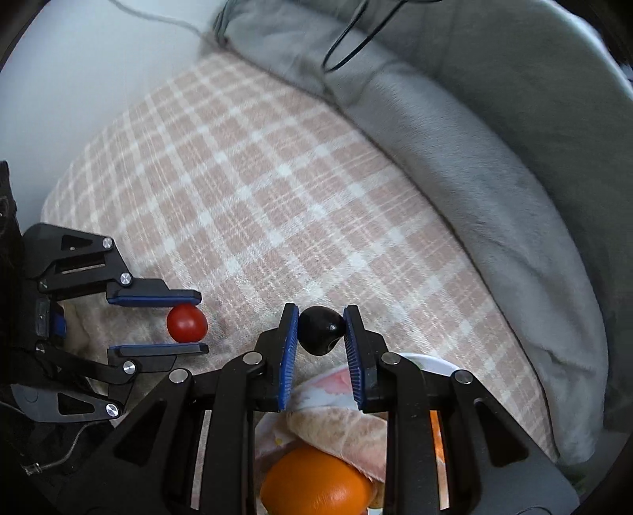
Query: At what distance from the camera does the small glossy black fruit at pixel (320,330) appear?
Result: 4.6 inches
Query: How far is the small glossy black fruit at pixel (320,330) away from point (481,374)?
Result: 6.4 inches
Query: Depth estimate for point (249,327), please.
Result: 6.5 inches
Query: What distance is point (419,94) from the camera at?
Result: 5.9 inches
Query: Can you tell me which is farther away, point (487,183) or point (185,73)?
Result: point (185,73)
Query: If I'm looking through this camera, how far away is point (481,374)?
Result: 6.1 inches
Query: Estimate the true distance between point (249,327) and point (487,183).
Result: 8.0 inches
